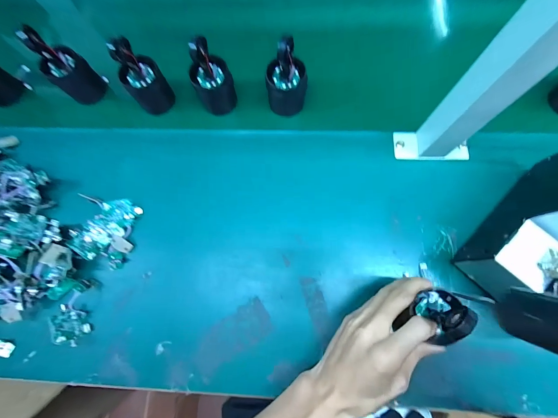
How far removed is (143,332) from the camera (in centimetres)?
34.3

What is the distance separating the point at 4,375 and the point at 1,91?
435 mm

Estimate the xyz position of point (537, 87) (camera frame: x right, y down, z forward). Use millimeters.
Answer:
(396, -187, 413)

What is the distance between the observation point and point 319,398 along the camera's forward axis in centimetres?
25.2

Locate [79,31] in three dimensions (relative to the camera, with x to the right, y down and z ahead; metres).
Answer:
(-0.687, -0.612, 0.927)

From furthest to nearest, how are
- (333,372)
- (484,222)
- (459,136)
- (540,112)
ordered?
(540,112) > (484,222) > (459,136) > (333,372)

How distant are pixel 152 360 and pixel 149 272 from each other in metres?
0.108

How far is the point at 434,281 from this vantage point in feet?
1.098

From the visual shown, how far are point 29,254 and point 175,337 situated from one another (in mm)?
213

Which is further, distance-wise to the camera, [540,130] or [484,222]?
[540,130]

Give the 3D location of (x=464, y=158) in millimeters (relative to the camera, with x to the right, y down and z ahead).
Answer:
(256, -70, 371)

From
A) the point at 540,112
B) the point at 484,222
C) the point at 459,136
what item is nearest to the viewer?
the point at 459,136

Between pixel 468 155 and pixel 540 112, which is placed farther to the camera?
pixel 540 112

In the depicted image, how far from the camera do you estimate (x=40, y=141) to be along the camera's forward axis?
423 mm

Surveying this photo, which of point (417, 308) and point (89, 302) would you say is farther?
point (89, 302)

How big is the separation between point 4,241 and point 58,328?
0.128m

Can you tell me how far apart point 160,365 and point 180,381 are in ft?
0.110

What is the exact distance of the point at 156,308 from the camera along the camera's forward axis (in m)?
0.347

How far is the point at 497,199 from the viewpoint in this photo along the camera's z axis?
0.359m

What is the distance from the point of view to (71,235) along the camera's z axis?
34.3 centimetres

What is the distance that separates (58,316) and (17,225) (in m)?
0.138

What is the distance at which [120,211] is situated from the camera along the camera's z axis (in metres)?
0.362

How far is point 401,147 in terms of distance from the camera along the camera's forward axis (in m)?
0.380
